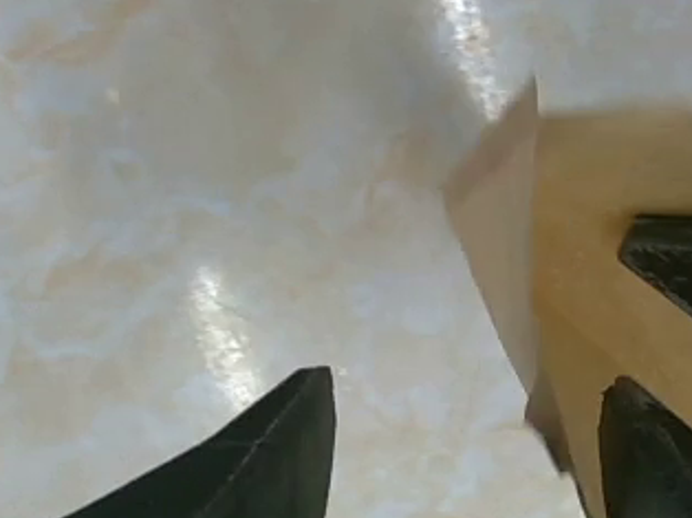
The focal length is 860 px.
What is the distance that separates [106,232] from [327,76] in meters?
0.087

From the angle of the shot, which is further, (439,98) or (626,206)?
(439,98)

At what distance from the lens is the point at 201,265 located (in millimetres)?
293

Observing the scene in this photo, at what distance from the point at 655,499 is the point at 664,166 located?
0.274 ft

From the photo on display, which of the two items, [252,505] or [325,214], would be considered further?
[325,214]

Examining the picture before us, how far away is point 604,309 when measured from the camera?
0.581 ft

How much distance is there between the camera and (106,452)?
29.9 cm

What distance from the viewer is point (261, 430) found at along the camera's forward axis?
11.5 centimetres

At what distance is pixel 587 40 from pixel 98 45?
16.4 cm

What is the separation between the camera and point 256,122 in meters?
0.287

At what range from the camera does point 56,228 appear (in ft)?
0.925

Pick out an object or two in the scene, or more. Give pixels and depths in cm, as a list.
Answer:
- filter [578, 243]: 17.3 cm

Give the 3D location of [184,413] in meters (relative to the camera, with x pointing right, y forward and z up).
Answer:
(-0.054, 0.302, -0.053)

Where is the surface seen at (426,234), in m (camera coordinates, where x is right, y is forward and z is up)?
(0.029, 0.306, 0.008)

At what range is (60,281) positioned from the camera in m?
0.285

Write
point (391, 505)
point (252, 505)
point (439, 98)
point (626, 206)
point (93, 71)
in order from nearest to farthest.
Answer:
point (252, 505) → point (626, 206) → point (93, 71) → point (439, 98) → point (391, 505)

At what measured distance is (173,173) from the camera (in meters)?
0.285

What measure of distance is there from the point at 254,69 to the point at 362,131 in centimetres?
4.0
